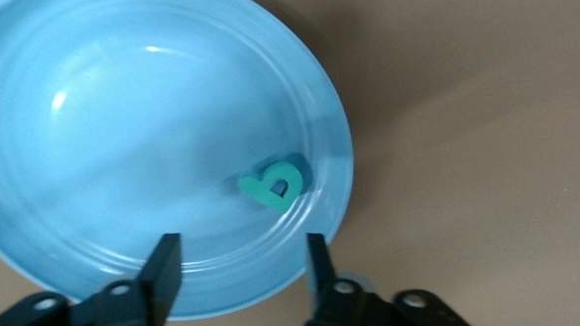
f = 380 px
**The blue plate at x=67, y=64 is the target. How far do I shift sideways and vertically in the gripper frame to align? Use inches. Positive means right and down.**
[-3.3, -3.2]

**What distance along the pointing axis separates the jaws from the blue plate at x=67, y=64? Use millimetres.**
22

